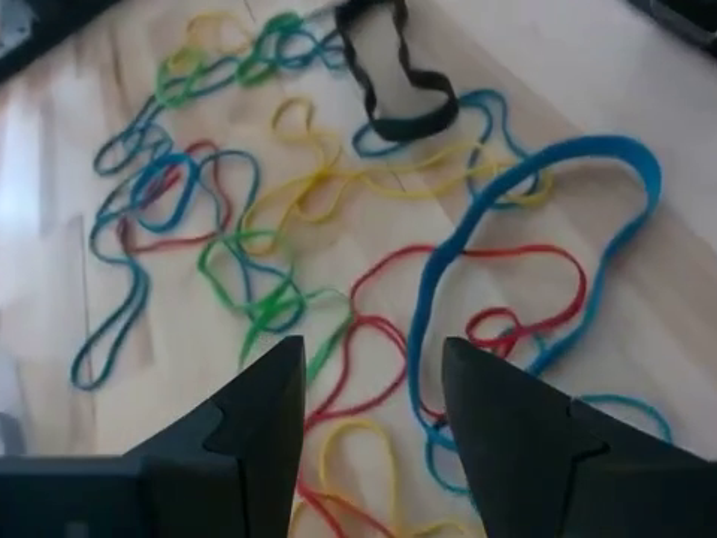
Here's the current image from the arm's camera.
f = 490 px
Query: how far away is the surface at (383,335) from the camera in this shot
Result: 22.5 cm
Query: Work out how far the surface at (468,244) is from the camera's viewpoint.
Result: 23.1 cm
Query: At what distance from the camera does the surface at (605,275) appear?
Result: 20.3 cm
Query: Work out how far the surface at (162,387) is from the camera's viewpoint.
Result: 25.4 cm
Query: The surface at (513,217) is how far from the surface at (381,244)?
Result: 6.4 cm
